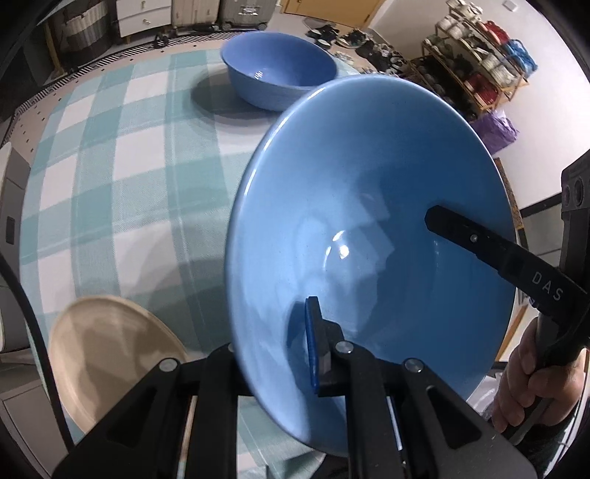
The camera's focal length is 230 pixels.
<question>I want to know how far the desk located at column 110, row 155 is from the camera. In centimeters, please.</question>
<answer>21.2 cm</answer>
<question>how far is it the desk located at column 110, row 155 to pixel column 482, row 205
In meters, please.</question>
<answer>0.396 m</answer>
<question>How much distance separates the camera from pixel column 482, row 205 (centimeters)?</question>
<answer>11.1 cm</answer>
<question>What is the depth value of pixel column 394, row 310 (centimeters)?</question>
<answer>14.9 cm</answer>
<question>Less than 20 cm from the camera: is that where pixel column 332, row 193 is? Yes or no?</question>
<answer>yes</answer>
